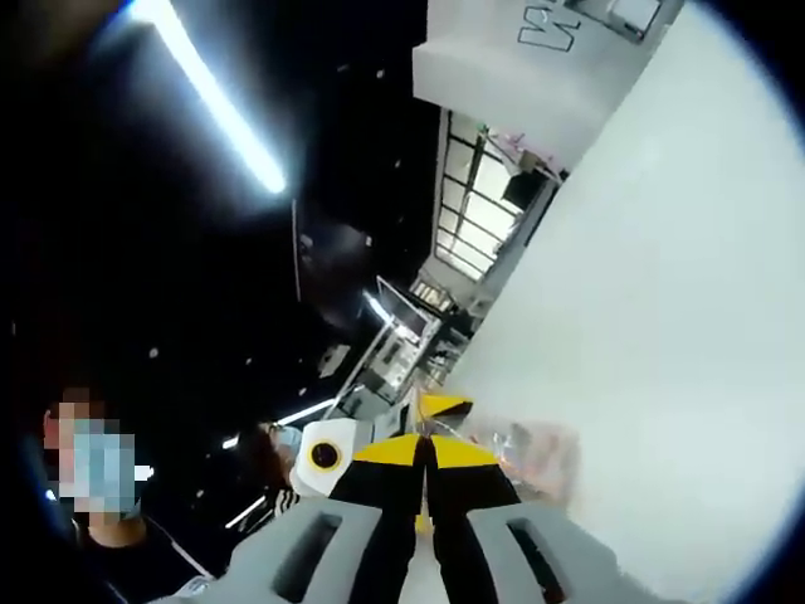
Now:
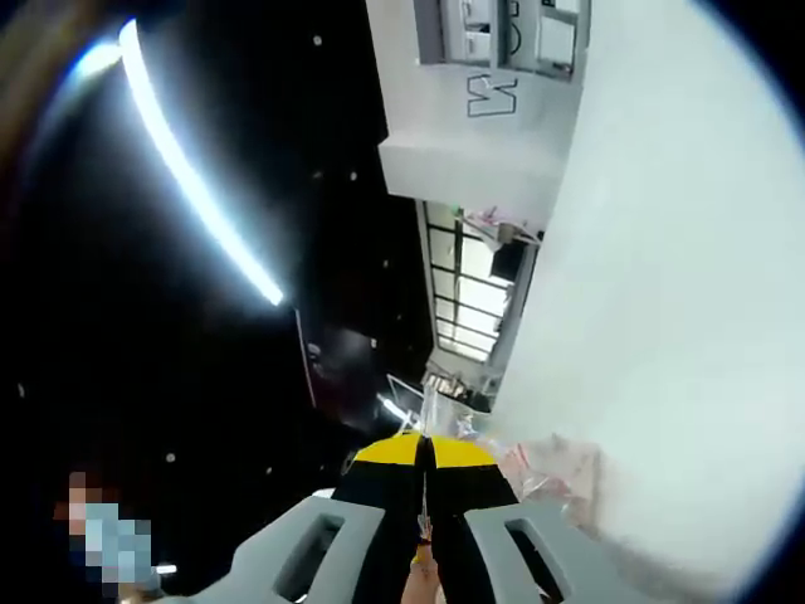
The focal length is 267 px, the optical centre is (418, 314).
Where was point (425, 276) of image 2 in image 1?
[435, 183]
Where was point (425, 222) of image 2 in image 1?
[447, 131]
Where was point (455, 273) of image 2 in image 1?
[467, 188]
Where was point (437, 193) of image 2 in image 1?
[466, 107]
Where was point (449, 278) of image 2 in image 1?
[459, 191]
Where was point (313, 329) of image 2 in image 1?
[308, 219]
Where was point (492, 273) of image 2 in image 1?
[504, 197]
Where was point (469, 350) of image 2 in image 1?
[465, 265]
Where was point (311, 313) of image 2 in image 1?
[308, 204]
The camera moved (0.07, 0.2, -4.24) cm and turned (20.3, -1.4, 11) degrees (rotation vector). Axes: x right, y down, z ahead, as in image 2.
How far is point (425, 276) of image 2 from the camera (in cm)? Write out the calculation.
Match in image 1: (435, 183)
Lens distortion: too large to triangulate
Estimated depth ≈ 484.5 cm
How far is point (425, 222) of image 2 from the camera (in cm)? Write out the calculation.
Match in image 1: (447, 131)
Lens distortion: too large to triangulate
Estimated depth ≈ 402.8 cm
